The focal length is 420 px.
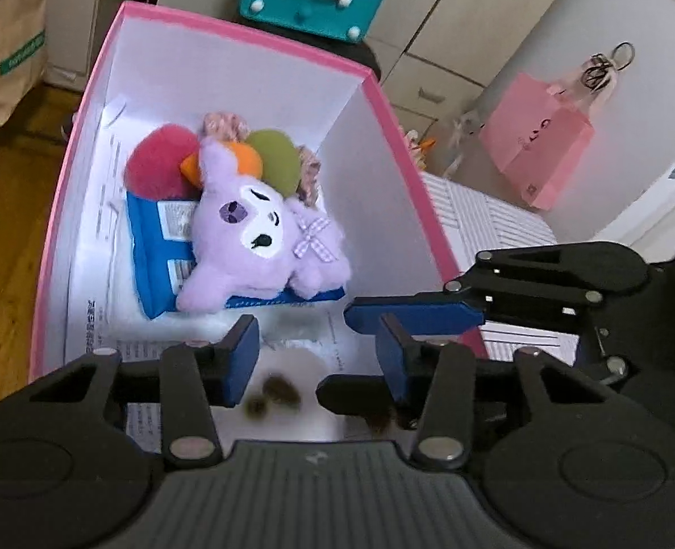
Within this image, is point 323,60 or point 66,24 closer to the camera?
point 323,60

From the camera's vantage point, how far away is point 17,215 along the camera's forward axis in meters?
0.834

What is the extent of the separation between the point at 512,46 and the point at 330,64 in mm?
1129

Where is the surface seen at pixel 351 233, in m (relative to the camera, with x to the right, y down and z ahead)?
(0.011, -0.032, 0.330)

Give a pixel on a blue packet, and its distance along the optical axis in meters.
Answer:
[149,245], 0.227 meters

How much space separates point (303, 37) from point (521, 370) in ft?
2.961

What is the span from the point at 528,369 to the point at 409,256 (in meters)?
0.182

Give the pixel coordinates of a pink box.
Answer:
(217, 26)

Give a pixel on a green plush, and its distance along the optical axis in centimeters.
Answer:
(277,160), 29.2 centimeters

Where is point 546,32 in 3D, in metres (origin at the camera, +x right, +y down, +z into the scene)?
(0.666, -0.723, 1.046)

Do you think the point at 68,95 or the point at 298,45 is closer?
the point at 298,45

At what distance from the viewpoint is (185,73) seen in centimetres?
28.0

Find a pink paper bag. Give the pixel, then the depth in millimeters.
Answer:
(536,143), 988 millimeters

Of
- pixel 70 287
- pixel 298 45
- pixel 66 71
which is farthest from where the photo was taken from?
pixel 66 71

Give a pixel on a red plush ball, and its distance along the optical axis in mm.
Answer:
[161, 165], 261 mm

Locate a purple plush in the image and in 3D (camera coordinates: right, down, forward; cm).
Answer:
[251, 239], at (-4.6, -1.8, 22.5)

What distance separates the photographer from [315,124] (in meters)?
0.356

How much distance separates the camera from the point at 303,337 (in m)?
0.288

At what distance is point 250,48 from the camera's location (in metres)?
0.277

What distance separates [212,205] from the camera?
0.226 m

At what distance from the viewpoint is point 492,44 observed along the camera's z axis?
1105 millimetres

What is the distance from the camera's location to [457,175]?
4.459ft

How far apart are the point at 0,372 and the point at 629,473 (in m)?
0.982
